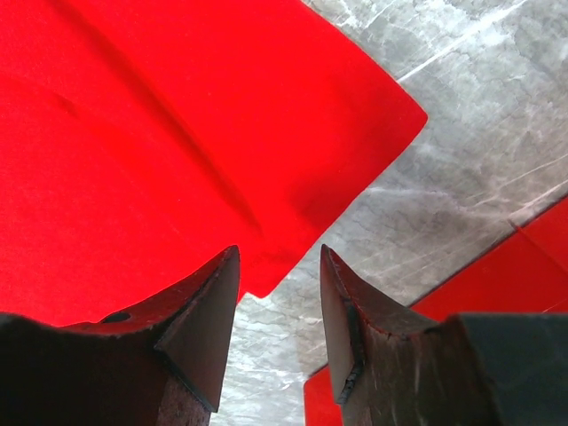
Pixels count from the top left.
Centering the tool tip on the red cloth at (174,130) calls for a sideways translation of 5.3 centimeters left.
